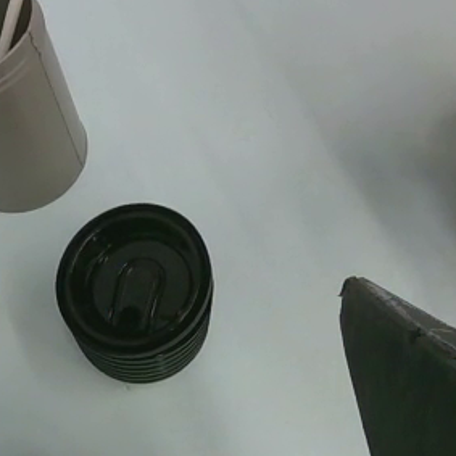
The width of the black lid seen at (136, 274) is 9 centimeters.
